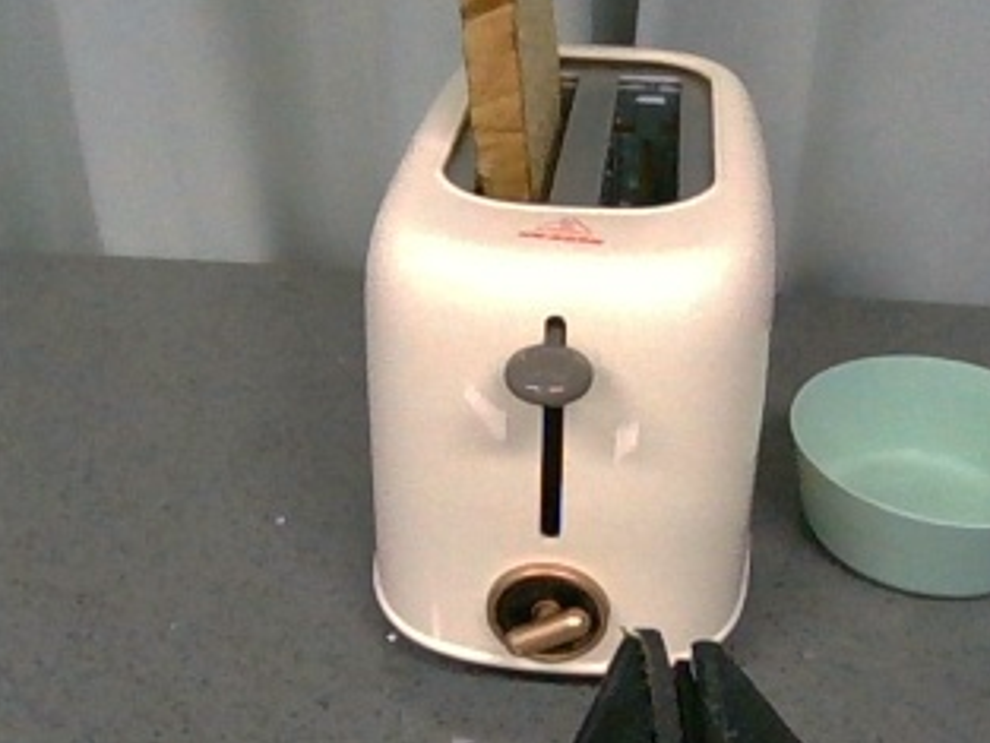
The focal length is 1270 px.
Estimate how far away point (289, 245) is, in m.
0.726
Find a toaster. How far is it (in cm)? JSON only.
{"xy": [567, 349], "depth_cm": 34.4}
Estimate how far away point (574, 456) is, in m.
0.372
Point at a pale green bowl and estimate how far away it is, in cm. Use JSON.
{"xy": [947, 469], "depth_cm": 54.9}
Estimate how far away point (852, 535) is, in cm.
47.2
